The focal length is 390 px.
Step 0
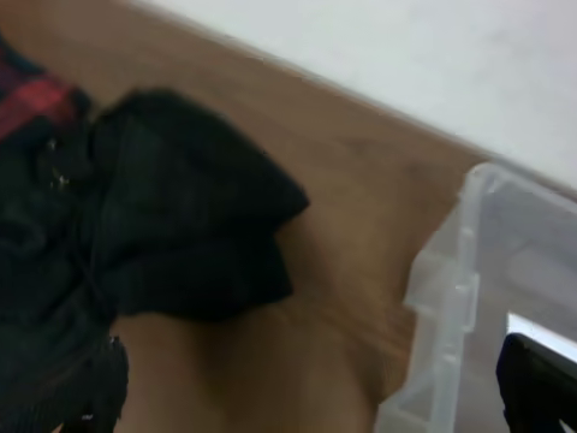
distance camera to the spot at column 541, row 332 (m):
0.40
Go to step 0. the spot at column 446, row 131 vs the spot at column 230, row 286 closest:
spot at column 230, row 286
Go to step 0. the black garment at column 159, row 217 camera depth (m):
0.31
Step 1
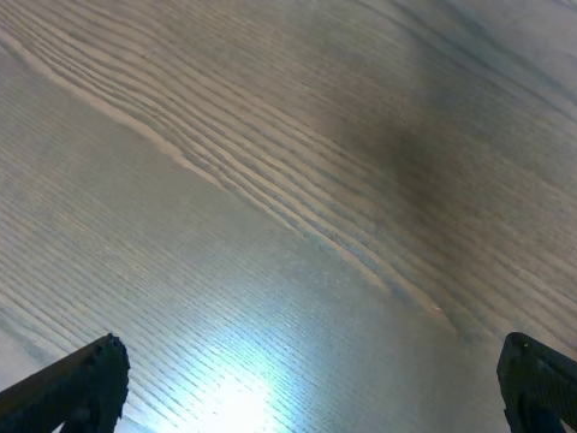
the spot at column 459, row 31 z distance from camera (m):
0.32
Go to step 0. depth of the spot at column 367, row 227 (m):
0.43
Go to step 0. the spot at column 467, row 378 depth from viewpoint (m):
0.36
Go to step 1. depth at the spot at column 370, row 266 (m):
0.30
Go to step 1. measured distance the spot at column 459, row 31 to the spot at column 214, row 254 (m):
0.28
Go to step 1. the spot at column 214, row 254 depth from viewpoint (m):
0.32
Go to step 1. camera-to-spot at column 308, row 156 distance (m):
0.32
